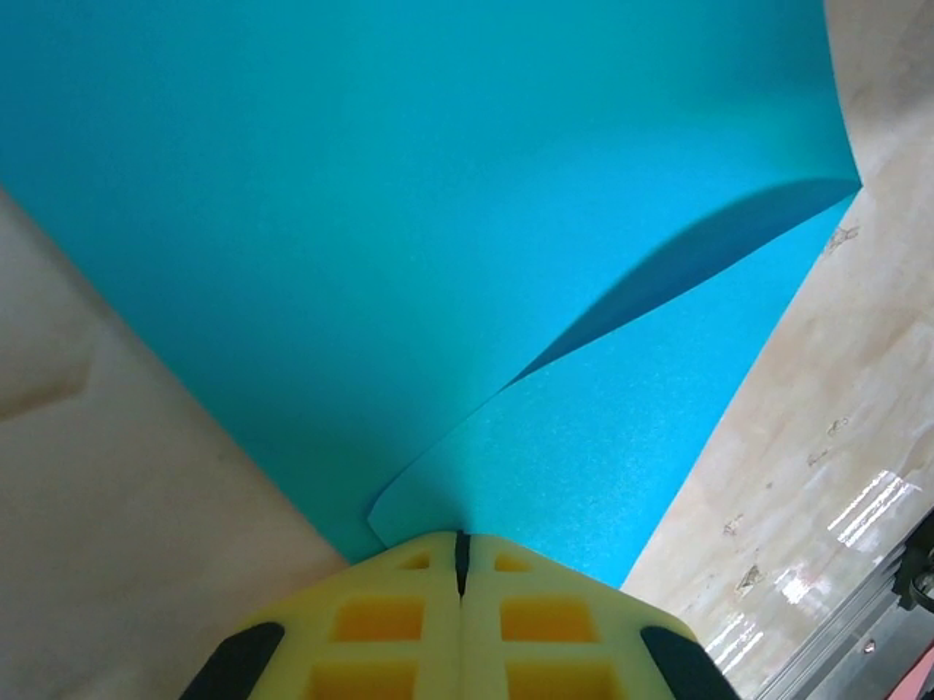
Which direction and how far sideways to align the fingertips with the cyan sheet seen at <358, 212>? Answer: Around 0.5 in to the left.
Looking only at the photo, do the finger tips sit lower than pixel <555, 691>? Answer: No.
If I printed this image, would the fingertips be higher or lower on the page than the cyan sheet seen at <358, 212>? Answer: The fingertips are lower in the image.
